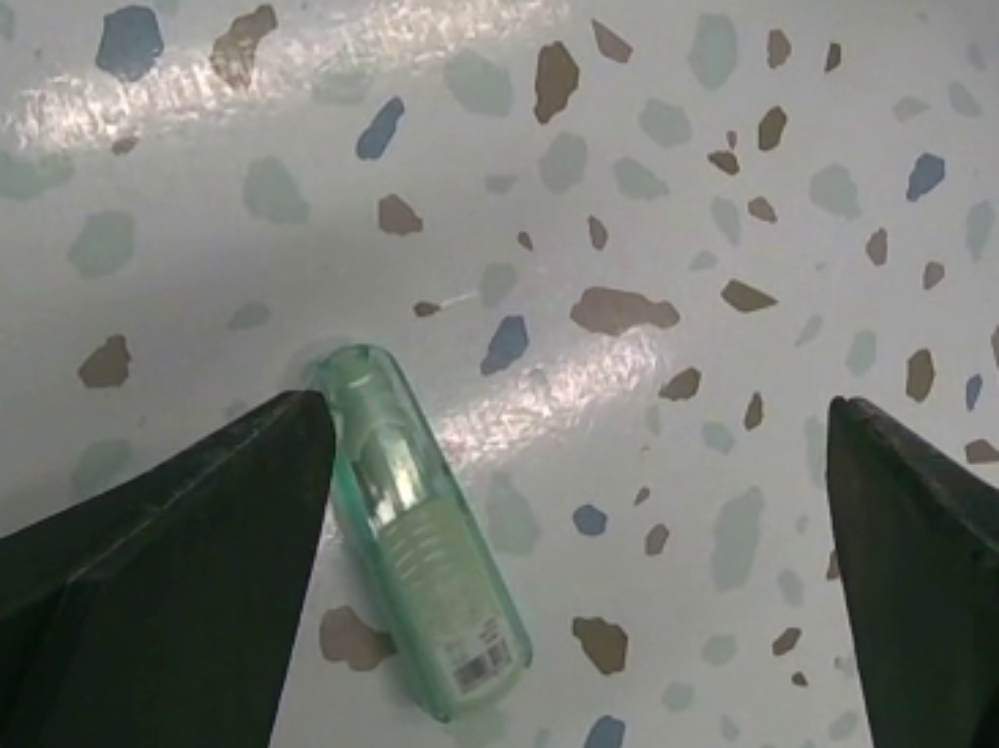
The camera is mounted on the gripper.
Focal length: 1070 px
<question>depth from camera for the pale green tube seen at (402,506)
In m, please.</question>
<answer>The depth is 0.225 meters.</answer>
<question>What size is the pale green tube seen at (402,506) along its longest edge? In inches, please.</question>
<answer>About 3.3 inches, I think.</answer>
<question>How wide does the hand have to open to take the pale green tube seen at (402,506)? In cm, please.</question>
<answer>My estimate is 2.4 centimeters.</answer>
